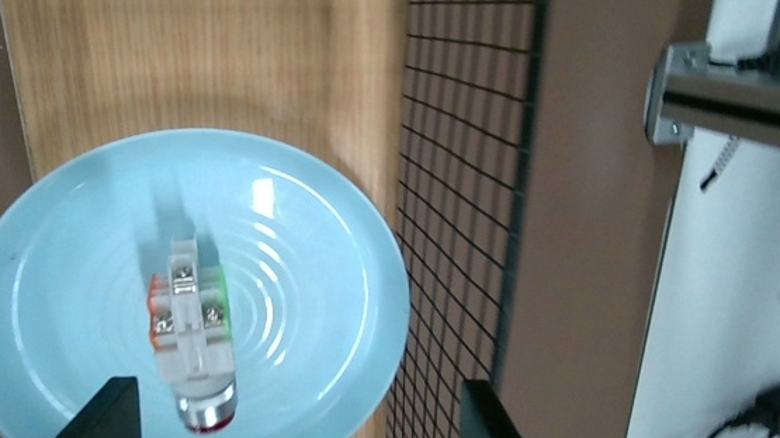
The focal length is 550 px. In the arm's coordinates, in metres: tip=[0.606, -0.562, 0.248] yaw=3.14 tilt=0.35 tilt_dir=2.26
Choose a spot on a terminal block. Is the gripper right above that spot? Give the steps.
Terminal block: at (187, 303)
Going straight down, the gripper lands at: (266, 276)
Gap right in the picture: about -0.033 m
Gap up in the picture: about 0.008 m, after correcting for the viewing angle (in raw pixels, the point is below the landing spot)
Picture right, in the arm's axes = (cos(yaw), sin(yaw)) = (cos(3.14), sin(3.14)) = (-1.000, 0.002)
Picture up, in the arm's axes = (-sin(yaw), cos(yaw)) = (-0.002, -1.000)
Move = gap right * picture right + gap up * picture up = -0.033 * (-1.000, 0.002) + 0.008 * (-0.002, -1.000) = (0.033, -0.008) m
Goal = tip + move = (0.606, -0.562) + (0.033, -0.008) = (0.639, -0.570) m
Length of the move = sqrt(0.033^2 + (-0.008)^2) = 0.034 m
Lined up (within 0.02 m)? 0.034 >= 0.02, so no
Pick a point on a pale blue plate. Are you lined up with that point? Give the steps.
Pale blue plate: at (54, 323)
Going straight down, the gripper lands at: (266, 276)
Gap right in the picture: about -0.091 m
Gap up in the picture: about -0.010 m
Picture right, in the arm's axes = (cos(yaw), sin(yaw)) = (cos(3.14), sin(3.14)) = (-1.000, 0.002)
Picture up, in the arm's axes = (-sin(yaw), cos(yaw)) = (-0.002, -1.000)
Move = gap right * picture right + gap up * picture up = -0.091 * (-1.000, 0.002) + (-0.010) * (-0.002, -1.000) = (0.091, 0.010) m
Goal = tip + move = (0.606, -0.562) + (0.091, 0.010) = (0.697, -0.552) m
Length of the move = sqrt(0.091^2 + 0.010^2) = 0.092 m
Lined up (within 0.02 m)? 0.092 >= 0.02, so no
